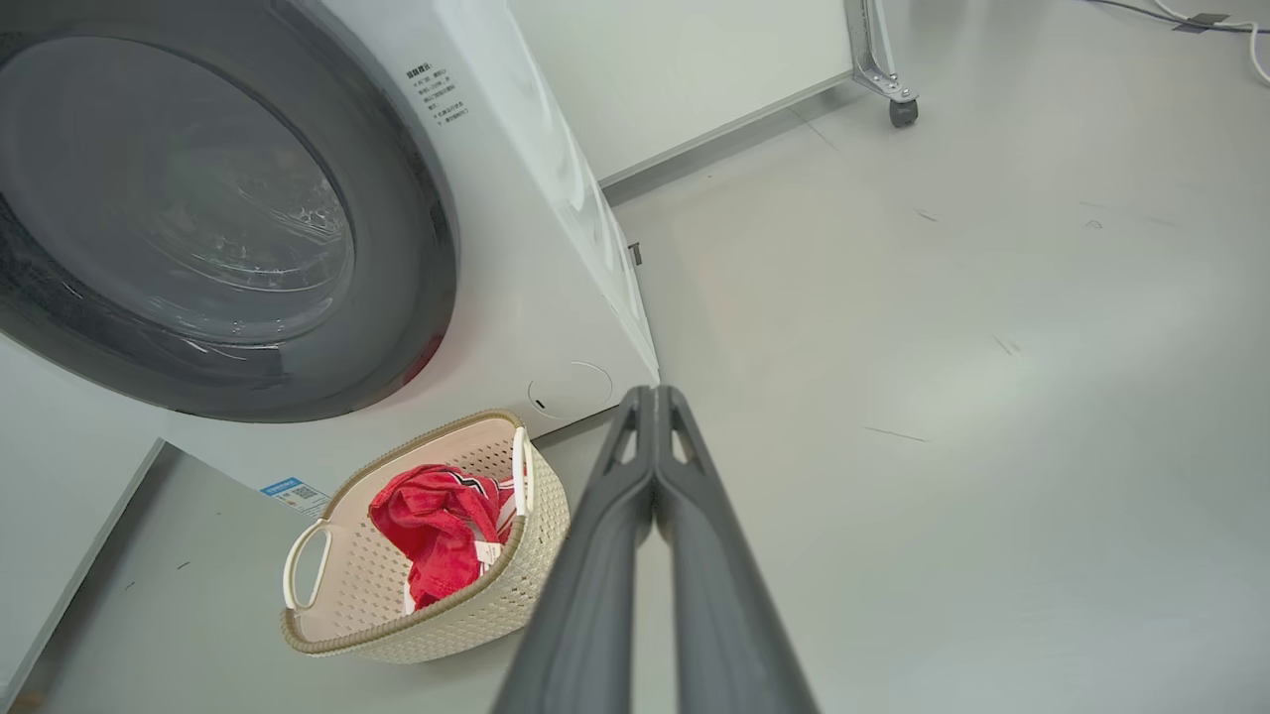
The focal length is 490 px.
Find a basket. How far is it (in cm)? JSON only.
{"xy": [434, 638], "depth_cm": 49.0}
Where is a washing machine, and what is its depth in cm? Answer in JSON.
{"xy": [315, 259], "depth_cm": 49.1}
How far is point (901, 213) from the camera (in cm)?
75.2
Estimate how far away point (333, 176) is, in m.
0.392
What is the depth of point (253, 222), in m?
0.463
